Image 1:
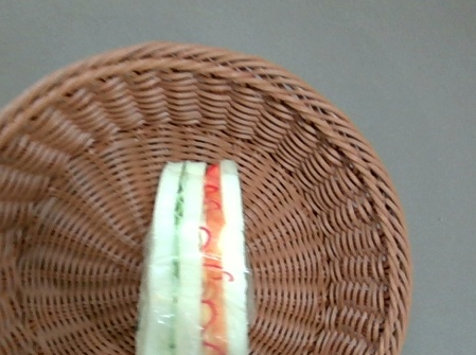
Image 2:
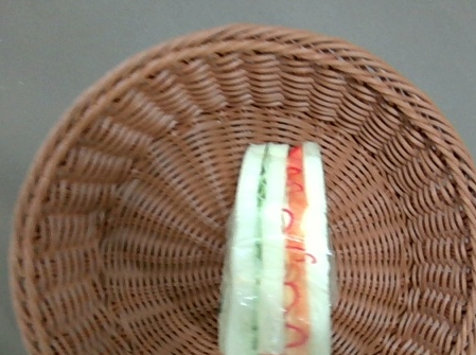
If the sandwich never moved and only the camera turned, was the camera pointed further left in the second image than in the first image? yes
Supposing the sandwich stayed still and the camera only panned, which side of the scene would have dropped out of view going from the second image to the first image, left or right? left
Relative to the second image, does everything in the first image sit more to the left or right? left
